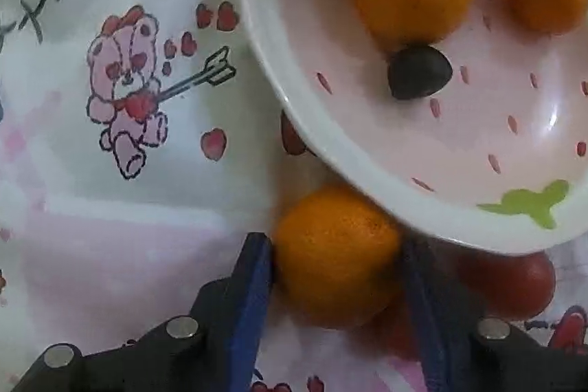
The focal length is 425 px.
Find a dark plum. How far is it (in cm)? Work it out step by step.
Pixel: (420, 72)
Endpoints: (387, 82), (449, 61)
Size in the image = sqrt((449 - 387)^2 + (82 - 61)^2) = 65 px
Actual size: about 2.4 cm
Depth = focal length * actual size / size in the image = 425 * 2.4 / 65 = 15.7 cm
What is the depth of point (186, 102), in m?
0.128
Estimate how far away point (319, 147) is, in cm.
11.6
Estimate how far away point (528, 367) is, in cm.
6.3
